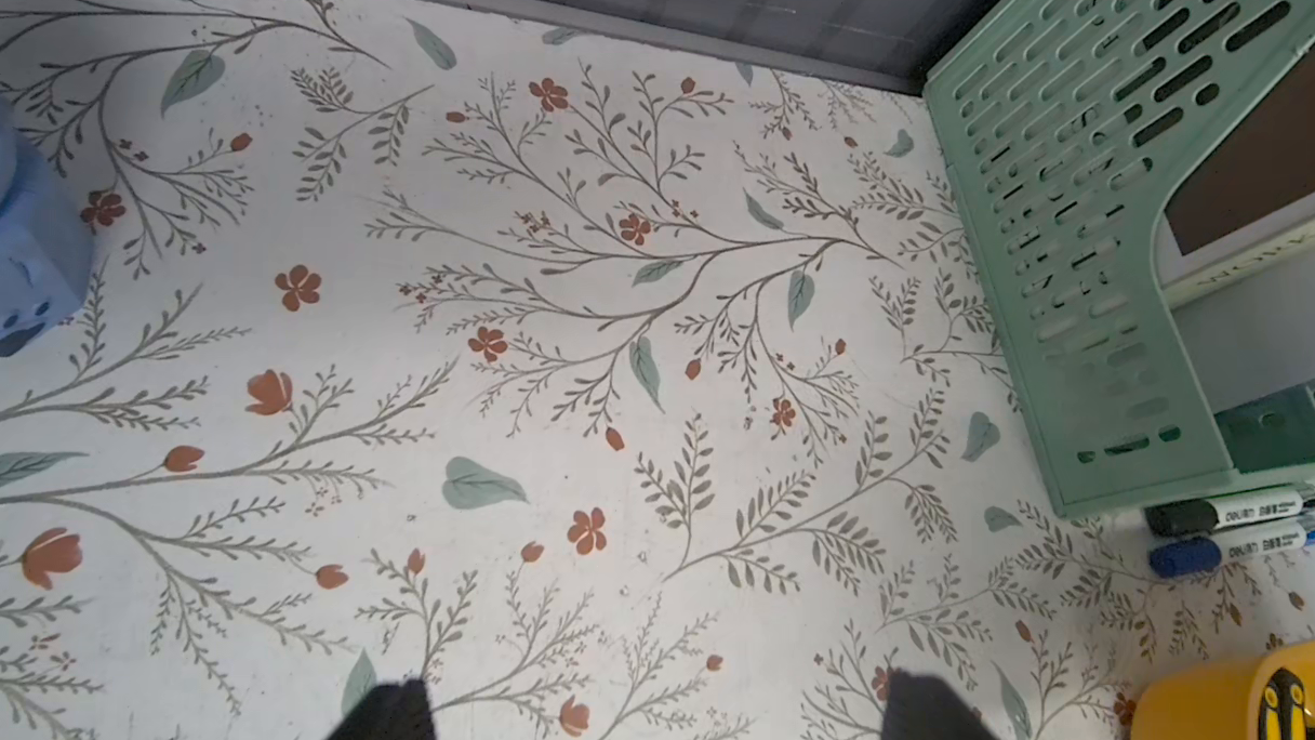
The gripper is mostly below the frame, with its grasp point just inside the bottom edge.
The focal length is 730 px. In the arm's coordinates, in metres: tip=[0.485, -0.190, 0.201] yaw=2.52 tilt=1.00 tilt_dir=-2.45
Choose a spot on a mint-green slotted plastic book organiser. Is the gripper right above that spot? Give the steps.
Mint-green slotted plastic book organiser: pixel (1128, 53)
Where the gripper would land: (453, 711)
Gap right in the image ≈ 0.262 m
Gap up in the image ≈ 0.253 m
Image right, in the arm's axes = (cos(yaw), sin(yaw)) = (cos(2.52), sin(2.52)) = (-0.813, 0.582)
Image up, in the arm's axes = (-sin(yaw), cos(yaw)) = (-0.582, -0.813)
Move = gap right * image right + gap up * image up = 0.262 * (-0.813, 0.582) + 0.253 * (-0.582, -0.813) = (-0.360, -0.053) m
New position = tip + move = (0.485, -0.190) + (-0.360, -0.053) = (0.125, -0.243) m
Length of the move = sqrt((-0.360)^2 + (-0.053)^2) = 0.364 m
Lined up (within 0.02 m)? 0.364 >= 0.02, so no
